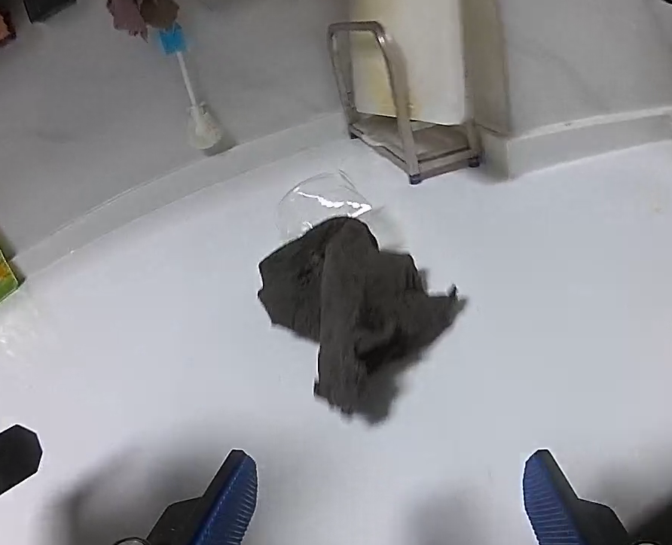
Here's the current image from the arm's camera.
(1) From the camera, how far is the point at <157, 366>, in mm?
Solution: 326 mm.
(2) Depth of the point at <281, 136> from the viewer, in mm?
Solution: Close to 626 mm.
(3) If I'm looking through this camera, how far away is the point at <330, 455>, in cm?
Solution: Its depth is about 22.3 cm.
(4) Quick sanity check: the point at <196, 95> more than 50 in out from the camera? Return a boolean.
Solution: False
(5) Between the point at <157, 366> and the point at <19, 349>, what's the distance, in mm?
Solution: Around 238 mm, point to point.
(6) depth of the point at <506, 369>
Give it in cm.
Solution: I'd say 23.9 cm.
